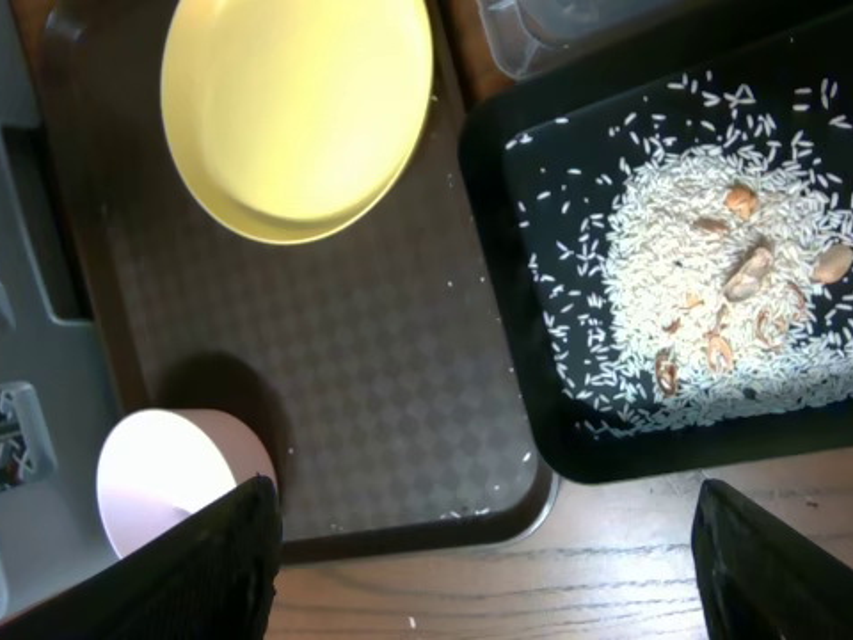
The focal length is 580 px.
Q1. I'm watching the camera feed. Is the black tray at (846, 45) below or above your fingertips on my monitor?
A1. above

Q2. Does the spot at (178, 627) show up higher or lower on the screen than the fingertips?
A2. lower

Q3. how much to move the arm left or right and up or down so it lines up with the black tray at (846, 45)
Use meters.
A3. 0.158 right, 0.076 up

